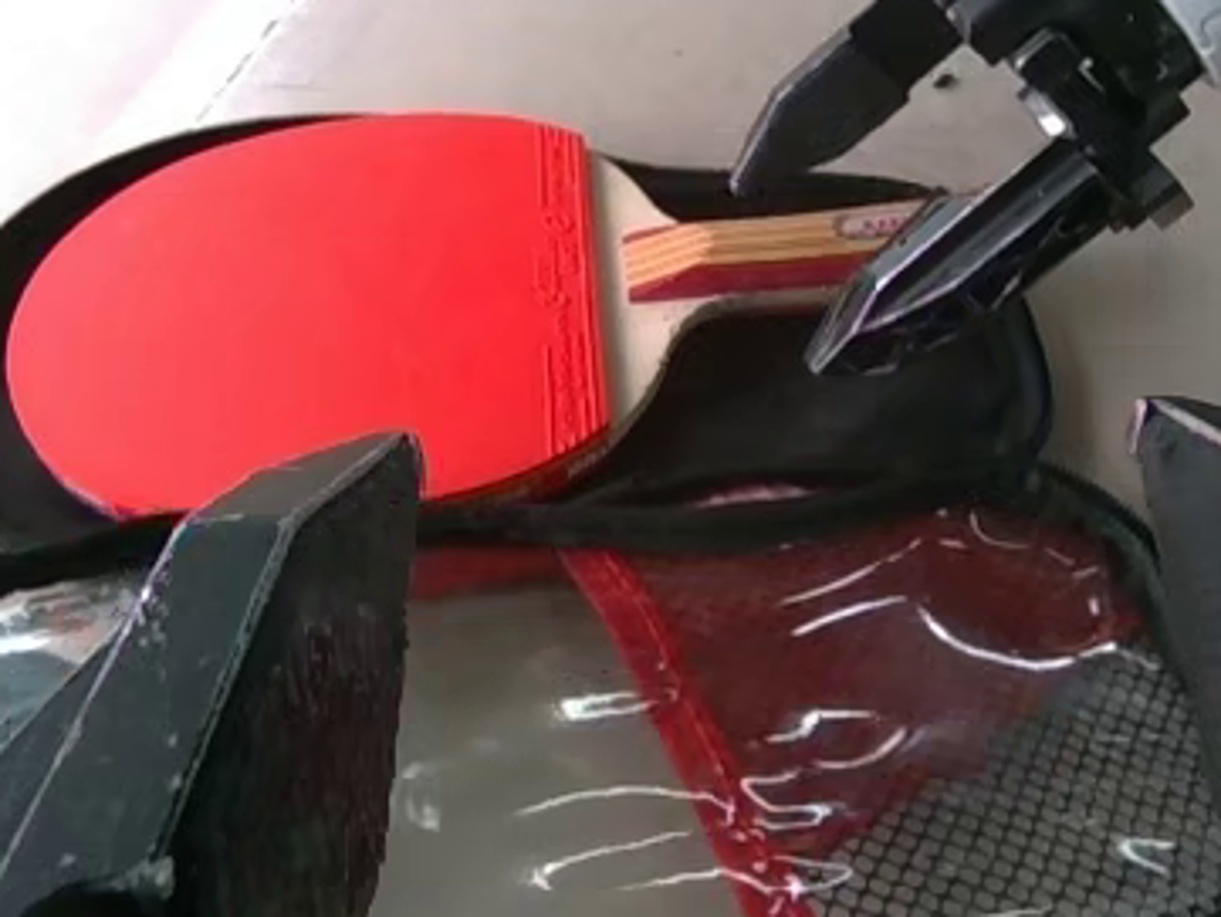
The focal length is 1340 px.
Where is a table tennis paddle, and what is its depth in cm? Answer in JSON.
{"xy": [451, 279], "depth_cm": 32.3}
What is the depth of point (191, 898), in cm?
5.9
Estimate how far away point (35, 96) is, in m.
0.402
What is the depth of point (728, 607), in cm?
26.5
